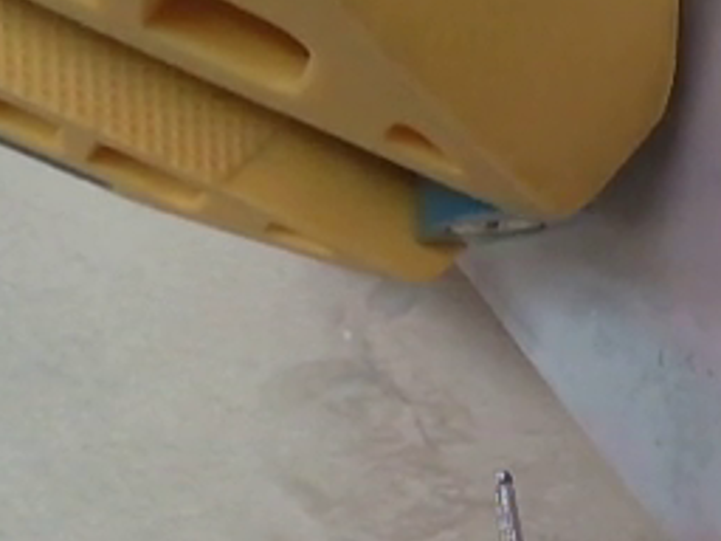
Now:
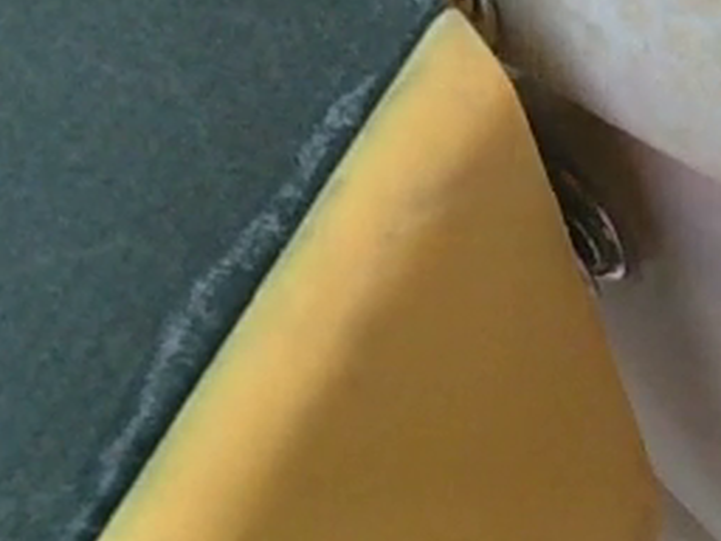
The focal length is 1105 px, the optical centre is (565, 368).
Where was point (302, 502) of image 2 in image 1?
moved
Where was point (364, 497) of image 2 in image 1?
moved
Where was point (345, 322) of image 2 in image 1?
moved
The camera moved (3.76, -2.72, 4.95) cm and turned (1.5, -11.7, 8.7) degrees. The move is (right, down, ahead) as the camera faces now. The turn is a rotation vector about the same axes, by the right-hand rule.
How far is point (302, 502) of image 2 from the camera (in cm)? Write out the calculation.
Match in image 1: it moved, so can't triangulate
Depth ≈ 6.6 cm
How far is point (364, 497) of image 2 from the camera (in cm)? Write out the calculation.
Match in image 1: it moved, so can't triangulate
Depth ≈ 7.0 cm
